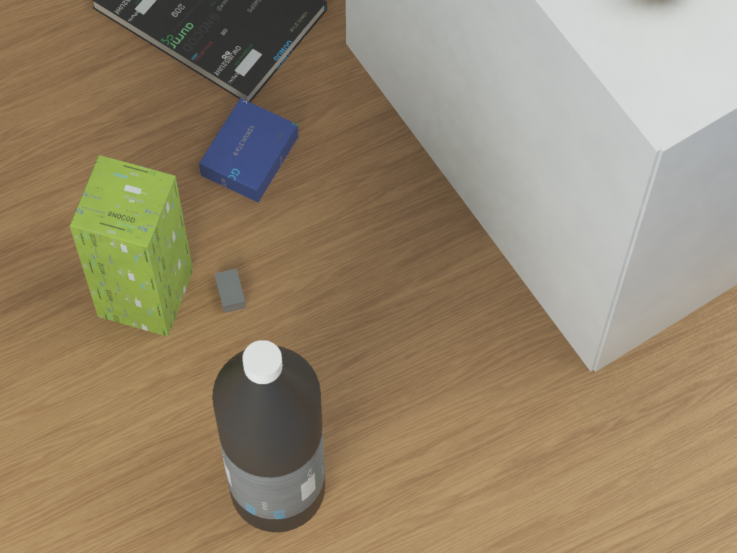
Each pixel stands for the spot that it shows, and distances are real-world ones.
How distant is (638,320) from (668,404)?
0.321ft

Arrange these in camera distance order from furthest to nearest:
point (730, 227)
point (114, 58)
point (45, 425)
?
point (114, 58), point (45, 425), point (730, 227)

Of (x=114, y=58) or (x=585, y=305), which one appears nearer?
(x=585, y=305)

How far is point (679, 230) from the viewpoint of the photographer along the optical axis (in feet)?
5.179

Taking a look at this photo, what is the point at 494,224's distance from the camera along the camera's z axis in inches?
71.66

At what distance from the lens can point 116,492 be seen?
1739 millimetres

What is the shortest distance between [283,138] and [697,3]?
539 mm

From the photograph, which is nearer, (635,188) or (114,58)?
(635,188)

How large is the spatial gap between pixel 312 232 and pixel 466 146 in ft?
0.607

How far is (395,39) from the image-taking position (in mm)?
1795

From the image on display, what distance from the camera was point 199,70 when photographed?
1.922m

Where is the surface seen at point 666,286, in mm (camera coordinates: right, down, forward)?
(267, 9, 1694)

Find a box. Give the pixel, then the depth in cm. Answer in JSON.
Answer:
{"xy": [249, 150], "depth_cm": 185.9}

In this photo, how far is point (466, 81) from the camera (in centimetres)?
168.2

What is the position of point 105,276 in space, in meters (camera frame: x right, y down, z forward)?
(-0.238, 0.000, 1.713)

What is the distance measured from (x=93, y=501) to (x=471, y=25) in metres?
0.556

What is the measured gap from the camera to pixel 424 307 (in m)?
1.819

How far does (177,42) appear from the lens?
75.65 inches
